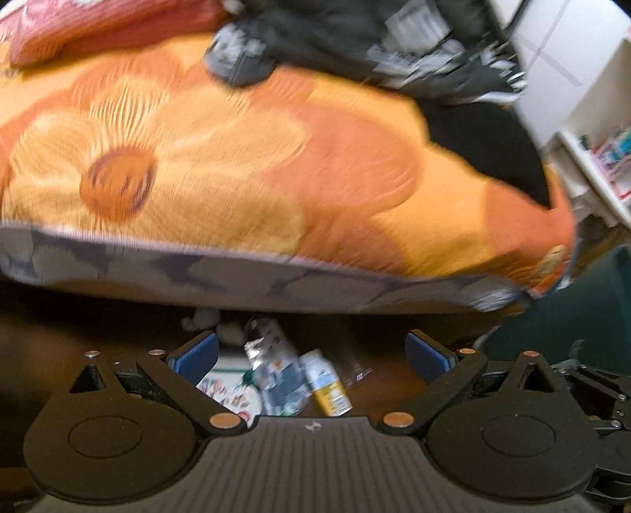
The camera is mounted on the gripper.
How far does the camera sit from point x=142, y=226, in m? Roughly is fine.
around 0.22 m
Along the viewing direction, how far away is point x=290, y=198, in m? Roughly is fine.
around 0.24 m
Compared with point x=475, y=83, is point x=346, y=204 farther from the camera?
no
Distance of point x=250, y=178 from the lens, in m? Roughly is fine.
around 0.24 m
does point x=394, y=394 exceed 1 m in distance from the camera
no
